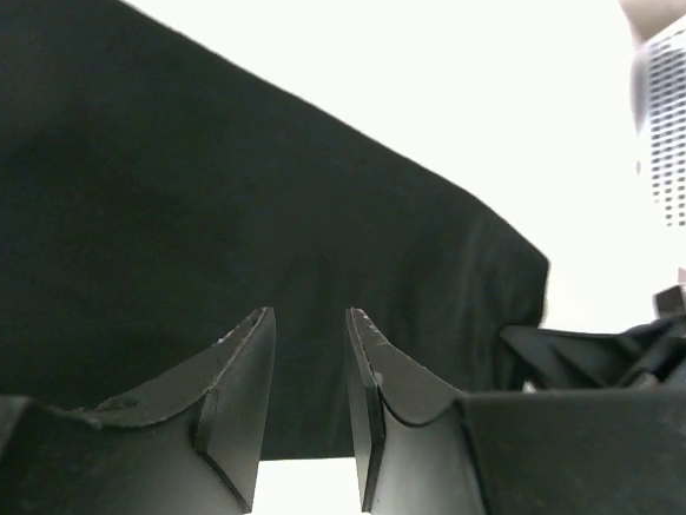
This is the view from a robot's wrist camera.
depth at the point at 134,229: 18.6 cm.
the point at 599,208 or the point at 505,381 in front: The point at 505,381.
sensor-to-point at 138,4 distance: 19.7 cm.
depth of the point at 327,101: 26.4 cm.
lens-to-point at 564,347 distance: 34.2 cm.
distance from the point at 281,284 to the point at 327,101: 11.0 cm.
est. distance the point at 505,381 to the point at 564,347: 4.9 cm.
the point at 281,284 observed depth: 23.3 cm.
